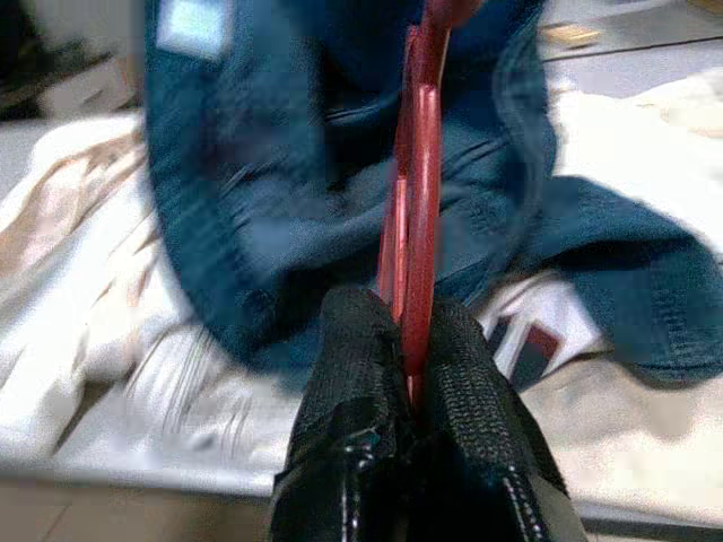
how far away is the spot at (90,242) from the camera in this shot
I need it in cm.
~31.1 centimeters
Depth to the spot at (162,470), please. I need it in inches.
~9.0 inches
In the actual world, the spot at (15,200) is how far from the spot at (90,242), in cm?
~11.1 centimeters
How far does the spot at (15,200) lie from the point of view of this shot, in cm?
~36.3 centimeters
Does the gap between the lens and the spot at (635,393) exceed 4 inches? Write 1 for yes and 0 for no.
1
